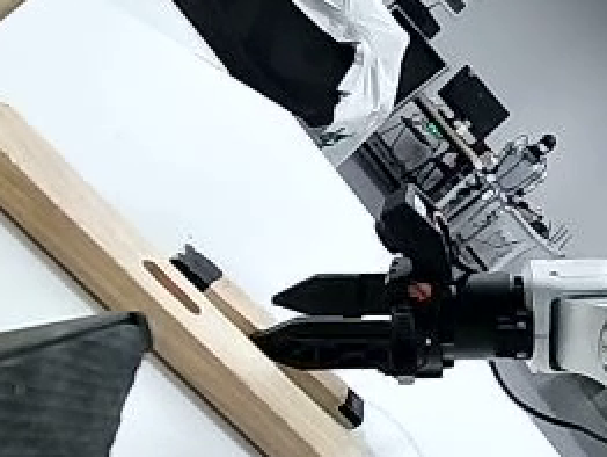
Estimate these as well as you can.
Estimate the camera's range to pixel (198, 383).
(A) 57 centimetres
(B) 31 centimetres
Answer: B
distance from camera to pixel (40, 258)?
(A) 17 centimetres
(B) 31 centimetres
(C) 9 centimetres
Answer: B
What is the direct line distance between pixel (605, 302) and pixel (272, 400)?
(A) 27 centimetres
(B) 17 centimetres
Answer: B
